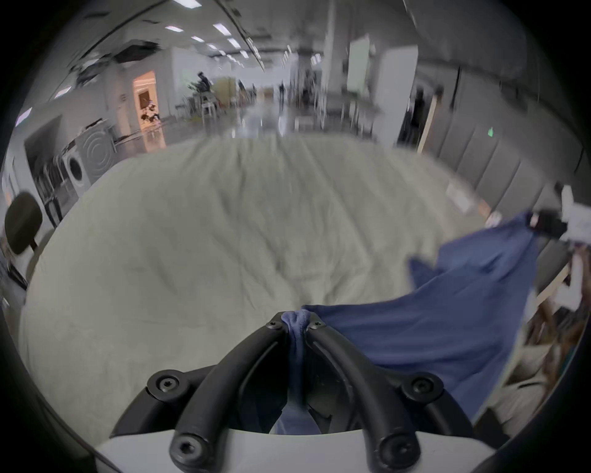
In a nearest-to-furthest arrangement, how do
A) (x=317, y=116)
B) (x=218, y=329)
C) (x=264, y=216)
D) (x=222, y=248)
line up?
(x=218, y=329) < (x=222, y=248) < (x=264, y=216) < (x=317, y=116)

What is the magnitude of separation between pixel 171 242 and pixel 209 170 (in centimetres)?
26.6

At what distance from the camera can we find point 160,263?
0.225 m

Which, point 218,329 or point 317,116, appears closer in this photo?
point 218,329

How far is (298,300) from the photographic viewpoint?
0.701 ft

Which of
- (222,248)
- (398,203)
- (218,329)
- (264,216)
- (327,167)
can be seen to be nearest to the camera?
(218,329)

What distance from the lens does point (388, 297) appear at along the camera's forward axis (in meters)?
0.222

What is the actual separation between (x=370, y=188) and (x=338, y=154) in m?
0.220

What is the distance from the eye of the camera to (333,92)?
2.361 metres

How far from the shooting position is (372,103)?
2460 millimetres

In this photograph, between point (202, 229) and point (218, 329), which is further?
point (202, 229)

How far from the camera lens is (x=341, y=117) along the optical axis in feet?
12.674

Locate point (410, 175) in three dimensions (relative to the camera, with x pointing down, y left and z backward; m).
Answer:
(-0.219, -0.409, -0.517)

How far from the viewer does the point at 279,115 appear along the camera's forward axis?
3.636m

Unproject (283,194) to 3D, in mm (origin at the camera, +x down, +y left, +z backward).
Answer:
(-91, 27, -364)

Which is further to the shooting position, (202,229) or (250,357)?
(202,229)

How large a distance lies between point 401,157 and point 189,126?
4.702 meters

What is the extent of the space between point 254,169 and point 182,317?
0.389m

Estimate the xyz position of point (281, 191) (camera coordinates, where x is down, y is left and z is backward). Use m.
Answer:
(-0.101, 0.031, -0.373)

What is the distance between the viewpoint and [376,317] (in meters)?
0.180

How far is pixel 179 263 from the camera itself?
0.231 m

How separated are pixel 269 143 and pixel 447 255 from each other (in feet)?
2.165

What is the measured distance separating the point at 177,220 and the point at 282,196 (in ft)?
0.723
